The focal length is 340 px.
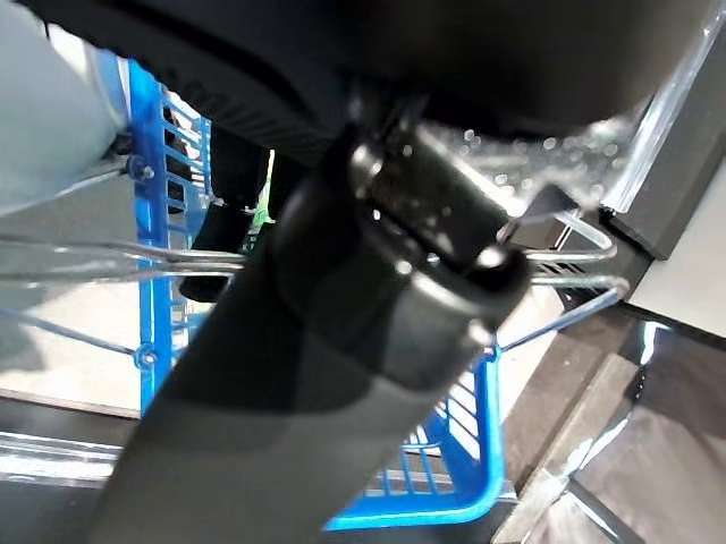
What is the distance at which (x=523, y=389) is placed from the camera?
3.236 ft

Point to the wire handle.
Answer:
(579,256)

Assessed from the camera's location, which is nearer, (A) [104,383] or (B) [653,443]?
(A) [104,383]

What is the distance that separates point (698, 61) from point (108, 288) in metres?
1.08

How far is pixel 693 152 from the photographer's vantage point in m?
0.66

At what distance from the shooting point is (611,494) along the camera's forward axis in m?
0.86

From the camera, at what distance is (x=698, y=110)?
24.79 inches

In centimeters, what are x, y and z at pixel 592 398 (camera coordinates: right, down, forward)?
(57.4, 29.0, 86.1)

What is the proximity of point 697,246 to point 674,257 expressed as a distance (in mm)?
44

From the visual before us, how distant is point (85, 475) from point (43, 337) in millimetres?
218

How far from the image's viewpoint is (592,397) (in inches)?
33.82

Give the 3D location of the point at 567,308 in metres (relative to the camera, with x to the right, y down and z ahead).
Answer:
(0.565, 0.068, 0.957)

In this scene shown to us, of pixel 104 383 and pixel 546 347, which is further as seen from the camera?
pixel 546 347

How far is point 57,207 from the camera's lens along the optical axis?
464 mm

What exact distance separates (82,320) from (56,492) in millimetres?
239

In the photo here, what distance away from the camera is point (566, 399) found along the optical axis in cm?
88.5

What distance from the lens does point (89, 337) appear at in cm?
52.7
